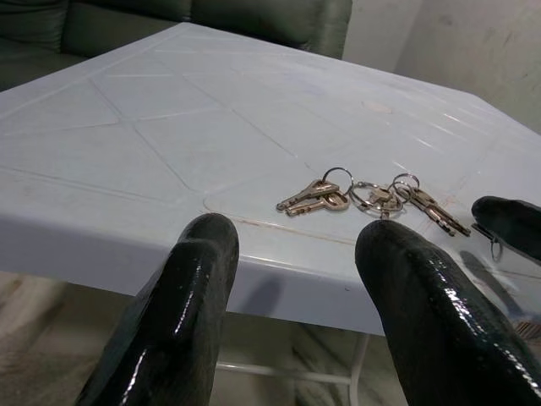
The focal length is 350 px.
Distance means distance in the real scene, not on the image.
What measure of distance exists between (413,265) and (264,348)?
93.0cm

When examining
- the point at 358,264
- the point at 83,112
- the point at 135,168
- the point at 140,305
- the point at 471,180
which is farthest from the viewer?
the point at 471,180

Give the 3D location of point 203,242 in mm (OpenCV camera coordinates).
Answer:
(-16, 9, 79)

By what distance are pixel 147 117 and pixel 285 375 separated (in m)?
0.733

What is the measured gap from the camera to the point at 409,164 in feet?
1.137

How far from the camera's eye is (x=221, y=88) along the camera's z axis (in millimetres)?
424

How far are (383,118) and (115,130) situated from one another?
352 mm

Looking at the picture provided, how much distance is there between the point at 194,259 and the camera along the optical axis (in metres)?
0.071

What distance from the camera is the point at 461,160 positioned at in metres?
0.403

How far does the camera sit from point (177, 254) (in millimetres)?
74

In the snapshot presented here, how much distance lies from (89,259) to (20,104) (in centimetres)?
16.9

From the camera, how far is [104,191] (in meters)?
0.194

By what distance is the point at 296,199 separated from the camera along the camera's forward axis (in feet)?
0.763

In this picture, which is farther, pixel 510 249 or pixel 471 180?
pixel 471 180

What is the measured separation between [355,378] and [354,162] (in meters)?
0.636

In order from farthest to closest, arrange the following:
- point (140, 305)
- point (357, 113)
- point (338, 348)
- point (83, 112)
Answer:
1. point (338, 348)
2. point (357, 113)
3. point (83, 112)
4. point (140, 305)

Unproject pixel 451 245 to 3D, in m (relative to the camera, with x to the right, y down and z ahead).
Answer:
(0.119, 0.029, 0.232)

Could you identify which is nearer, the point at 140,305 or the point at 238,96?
the point at 140,305

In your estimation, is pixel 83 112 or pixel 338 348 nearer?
pixel 83 112

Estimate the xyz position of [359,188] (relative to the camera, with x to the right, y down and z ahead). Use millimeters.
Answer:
(66, -11, 268)

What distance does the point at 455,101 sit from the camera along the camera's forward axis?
731 mm

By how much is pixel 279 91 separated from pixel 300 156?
0.209m

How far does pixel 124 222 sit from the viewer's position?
0.176 m
